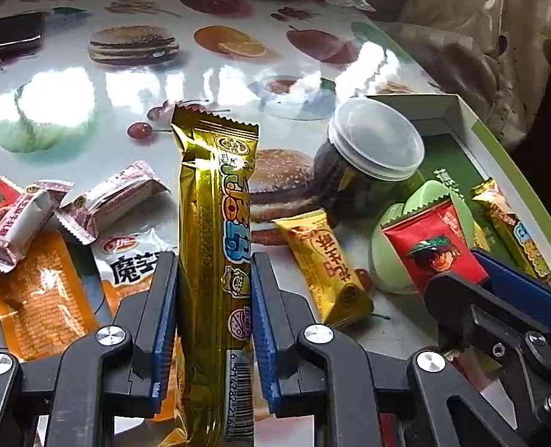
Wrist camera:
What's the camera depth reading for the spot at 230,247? Roughly 11.1 centimetres from the viewpoint.
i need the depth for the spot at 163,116 I'd estimate 27.7 centimetres.
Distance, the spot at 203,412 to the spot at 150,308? The distance is about 3.5 centimetres.
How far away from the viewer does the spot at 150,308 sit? That's 9.1 centimetres.
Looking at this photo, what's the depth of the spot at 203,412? Estimated at 9.6 centimetres.
